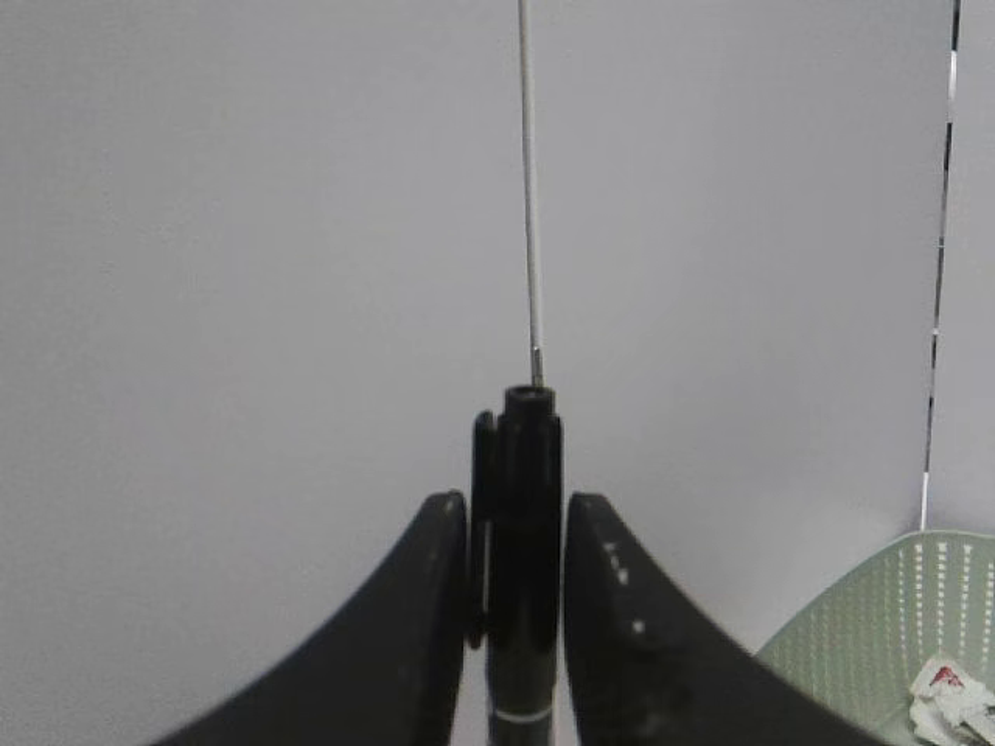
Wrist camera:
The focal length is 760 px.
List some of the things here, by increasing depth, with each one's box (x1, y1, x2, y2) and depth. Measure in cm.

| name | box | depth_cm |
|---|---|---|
| light green mesh basket | [759, 532, 995, 744] | 36.6 |
| crumpled white wrapper | [909, 654, 995, 746] | 36.6 |

